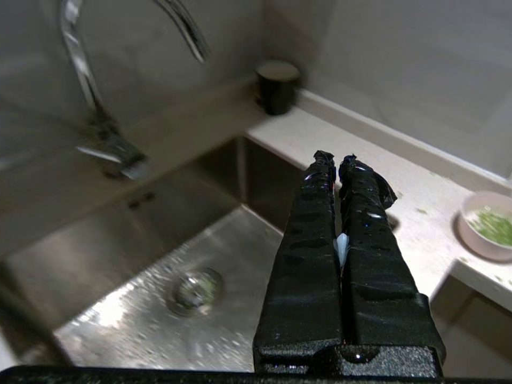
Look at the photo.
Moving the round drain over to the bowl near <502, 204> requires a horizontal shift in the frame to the right.
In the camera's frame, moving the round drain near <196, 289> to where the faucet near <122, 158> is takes 6.3 cm to the left, 25.0 cm up and 16.9 cm back.
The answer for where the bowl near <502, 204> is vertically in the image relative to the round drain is up.
